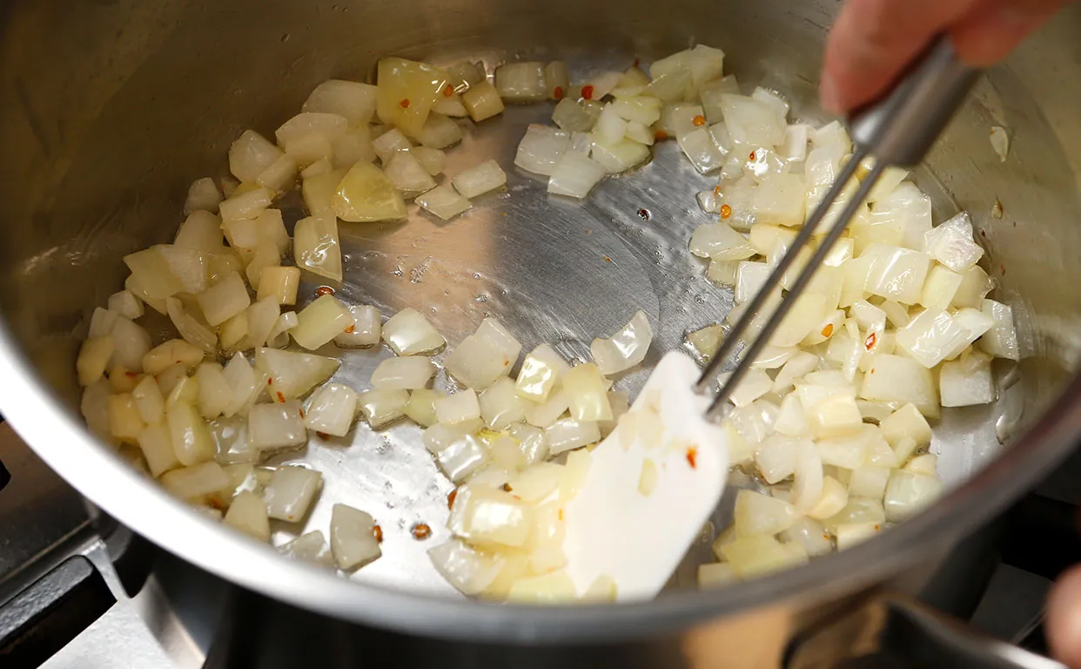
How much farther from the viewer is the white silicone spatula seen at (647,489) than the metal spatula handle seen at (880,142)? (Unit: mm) Depth difference is 64 mm.
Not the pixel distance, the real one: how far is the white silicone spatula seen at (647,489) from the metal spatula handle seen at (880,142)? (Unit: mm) roughly 108 mm
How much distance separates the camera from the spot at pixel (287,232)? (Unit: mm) About 428 mm from the camera.
